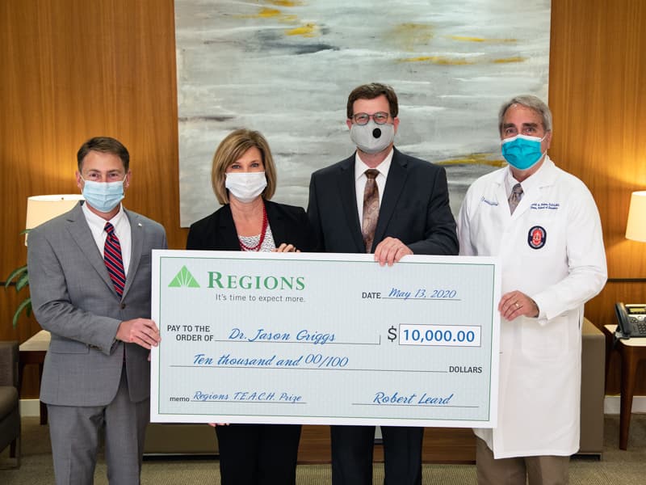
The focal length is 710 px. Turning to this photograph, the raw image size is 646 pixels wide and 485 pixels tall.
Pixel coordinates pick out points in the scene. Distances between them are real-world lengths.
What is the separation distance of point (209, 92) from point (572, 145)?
222 cm

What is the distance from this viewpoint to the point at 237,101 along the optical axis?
14.0 feet

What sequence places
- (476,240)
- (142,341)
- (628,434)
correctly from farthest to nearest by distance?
(628,434) → (476,240) → (142,341)

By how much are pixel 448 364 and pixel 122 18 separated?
10.0 feet

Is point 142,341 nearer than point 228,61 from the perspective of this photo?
Yes

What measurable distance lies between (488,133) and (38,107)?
8.93 feet

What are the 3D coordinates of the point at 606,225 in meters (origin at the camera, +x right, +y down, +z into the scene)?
(1.75, -0.11, 4.38)

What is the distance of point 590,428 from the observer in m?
3.64

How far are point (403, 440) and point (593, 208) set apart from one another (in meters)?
1.06

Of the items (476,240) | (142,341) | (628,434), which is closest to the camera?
(142,341)

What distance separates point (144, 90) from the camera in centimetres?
429

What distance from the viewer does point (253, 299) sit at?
7.46 feet

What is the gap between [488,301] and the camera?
225 cm

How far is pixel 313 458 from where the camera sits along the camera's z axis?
3693 mm

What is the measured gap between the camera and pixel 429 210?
2.50 m

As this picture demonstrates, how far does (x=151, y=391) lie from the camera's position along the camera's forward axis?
2.28 metres

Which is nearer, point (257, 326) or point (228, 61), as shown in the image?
point (257, 326)

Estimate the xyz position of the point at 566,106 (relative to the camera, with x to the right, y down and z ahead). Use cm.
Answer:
(147, -82, 430)

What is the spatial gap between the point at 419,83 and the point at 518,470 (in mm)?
2374

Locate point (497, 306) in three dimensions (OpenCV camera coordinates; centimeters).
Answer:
(55, 20, 225)

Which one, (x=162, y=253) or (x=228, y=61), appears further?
(x=228, y=61)

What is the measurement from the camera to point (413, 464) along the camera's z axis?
8.09 feet

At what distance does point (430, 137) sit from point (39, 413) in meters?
2.96
